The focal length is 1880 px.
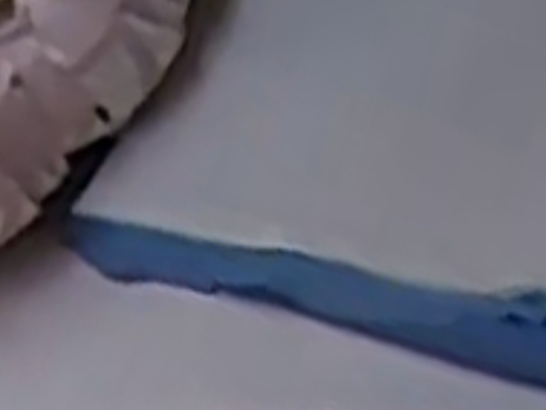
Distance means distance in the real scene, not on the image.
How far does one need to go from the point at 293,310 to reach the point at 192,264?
8.2cm

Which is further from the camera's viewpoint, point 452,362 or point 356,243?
point 356,243

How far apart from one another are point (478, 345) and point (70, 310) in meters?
0.295

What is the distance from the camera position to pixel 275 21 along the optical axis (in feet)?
4.954

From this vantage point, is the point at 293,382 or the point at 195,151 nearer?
the point at 293,382

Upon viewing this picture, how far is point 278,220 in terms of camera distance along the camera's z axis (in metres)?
1.589

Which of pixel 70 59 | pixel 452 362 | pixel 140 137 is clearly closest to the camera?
pixel 452 362

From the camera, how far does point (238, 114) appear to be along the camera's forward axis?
155.5 centimetres

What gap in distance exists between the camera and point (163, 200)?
140.7 cm

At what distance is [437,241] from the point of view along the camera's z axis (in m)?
1.588

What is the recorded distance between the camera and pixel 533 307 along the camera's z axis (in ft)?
3.673

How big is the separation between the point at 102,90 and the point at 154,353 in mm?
182

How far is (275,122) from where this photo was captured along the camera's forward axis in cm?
155.0

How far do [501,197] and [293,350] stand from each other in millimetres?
395

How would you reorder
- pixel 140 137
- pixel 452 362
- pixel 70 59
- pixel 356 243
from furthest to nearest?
pixel 356 243 > pixel 140 137 > pixel 70 59 > pixel 452 362

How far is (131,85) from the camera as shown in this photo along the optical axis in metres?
1.312

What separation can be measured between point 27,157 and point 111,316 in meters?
0.119

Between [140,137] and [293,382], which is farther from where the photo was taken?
[140,137]

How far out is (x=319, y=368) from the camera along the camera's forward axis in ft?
3.870

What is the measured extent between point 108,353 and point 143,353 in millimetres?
27

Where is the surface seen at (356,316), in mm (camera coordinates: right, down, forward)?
(51, 68, 1157)

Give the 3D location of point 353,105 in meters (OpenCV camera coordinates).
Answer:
(0.064, -0.079, 1.490)

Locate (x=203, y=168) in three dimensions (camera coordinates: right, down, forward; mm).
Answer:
(-51, -27, 1392)
